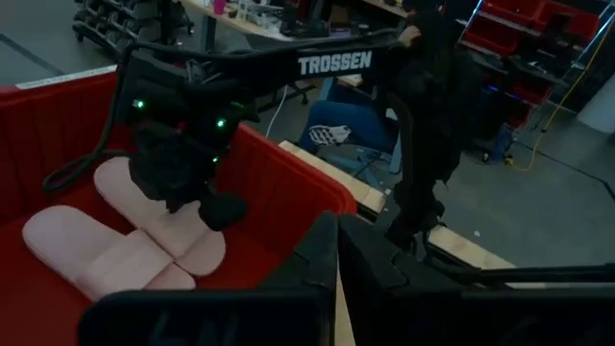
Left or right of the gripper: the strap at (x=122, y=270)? left
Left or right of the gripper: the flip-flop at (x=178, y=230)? left
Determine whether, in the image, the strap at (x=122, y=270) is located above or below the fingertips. Below
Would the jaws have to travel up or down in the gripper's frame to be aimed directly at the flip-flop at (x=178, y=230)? down
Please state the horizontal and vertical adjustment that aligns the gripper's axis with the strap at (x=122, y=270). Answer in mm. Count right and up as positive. (-262, -206)
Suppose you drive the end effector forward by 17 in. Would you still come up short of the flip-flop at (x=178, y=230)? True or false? False
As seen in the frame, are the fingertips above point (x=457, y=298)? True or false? True
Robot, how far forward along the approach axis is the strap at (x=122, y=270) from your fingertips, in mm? 249
